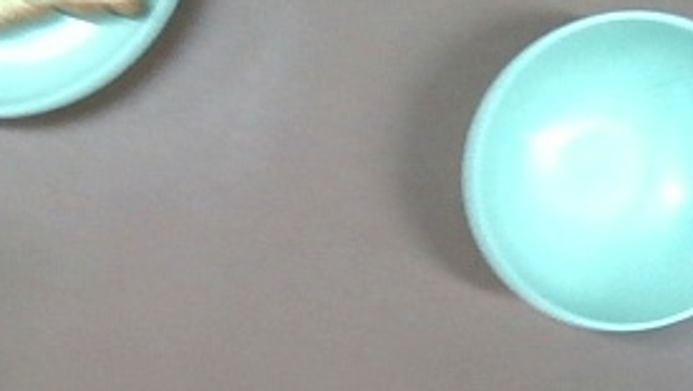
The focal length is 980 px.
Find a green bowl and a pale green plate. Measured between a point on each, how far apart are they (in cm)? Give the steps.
Green bowl: at (626, 172), depth ≈ 45.9 cm
Pale green plate: at (39, 69), depth ≈ 47.4 cm
Gap in the image plane ≈ 28.5 cm
Depth gap = 47.4 - 45.9 = 1.5 cm
Total distance = √(gap in the image plane² + depth gap²) = √(28.5² + 1.5²) = 28.5 cm
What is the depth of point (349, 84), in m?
0.473
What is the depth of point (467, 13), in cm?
46.5
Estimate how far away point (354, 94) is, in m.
0.474
